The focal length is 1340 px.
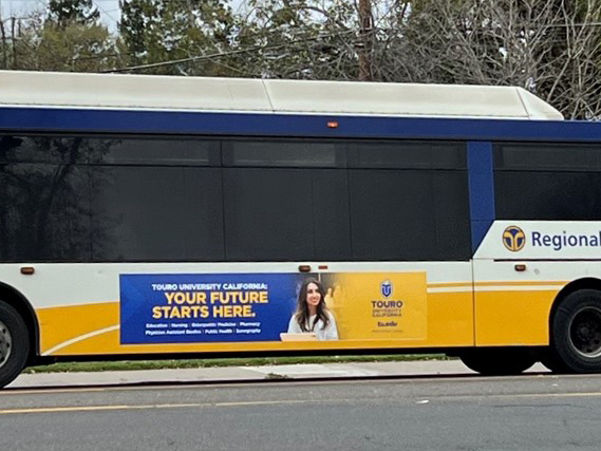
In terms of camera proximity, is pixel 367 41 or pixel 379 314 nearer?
pixel 379 314

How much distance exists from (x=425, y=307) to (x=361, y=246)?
3.15 feet

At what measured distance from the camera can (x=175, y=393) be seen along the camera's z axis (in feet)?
39.7

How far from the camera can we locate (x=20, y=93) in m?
13.4

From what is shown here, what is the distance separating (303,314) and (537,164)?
328 cm

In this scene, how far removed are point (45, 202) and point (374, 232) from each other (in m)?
3.54

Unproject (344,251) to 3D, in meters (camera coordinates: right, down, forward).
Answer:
(0.47, 0.28, 14.26)

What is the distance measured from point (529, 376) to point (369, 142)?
3080 millimetres

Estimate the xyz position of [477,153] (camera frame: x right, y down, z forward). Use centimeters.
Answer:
(196, -79, 1492)

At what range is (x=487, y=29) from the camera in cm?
2815

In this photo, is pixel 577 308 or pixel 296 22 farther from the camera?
pixel 296 22

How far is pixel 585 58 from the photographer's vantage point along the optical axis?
2790 cm

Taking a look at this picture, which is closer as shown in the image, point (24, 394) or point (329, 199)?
point (24, 394)

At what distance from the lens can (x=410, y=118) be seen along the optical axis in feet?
48.1

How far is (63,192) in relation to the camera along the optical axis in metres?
13.3

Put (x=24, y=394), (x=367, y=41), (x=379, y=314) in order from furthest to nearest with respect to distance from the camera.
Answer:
(x=367, y=41) > (x=379, y=314) > (x=24, y=394)

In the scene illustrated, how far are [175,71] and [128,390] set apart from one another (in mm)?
27006

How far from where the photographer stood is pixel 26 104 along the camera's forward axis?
43.7 feet

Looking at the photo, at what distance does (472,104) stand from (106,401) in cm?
601

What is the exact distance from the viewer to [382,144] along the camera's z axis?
1454 centimetres

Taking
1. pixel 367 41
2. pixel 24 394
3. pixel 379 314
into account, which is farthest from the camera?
pixel 367 41

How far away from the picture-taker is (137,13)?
57.1 m

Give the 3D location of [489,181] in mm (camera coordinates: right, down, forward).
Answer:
(2089, -491, 14922)
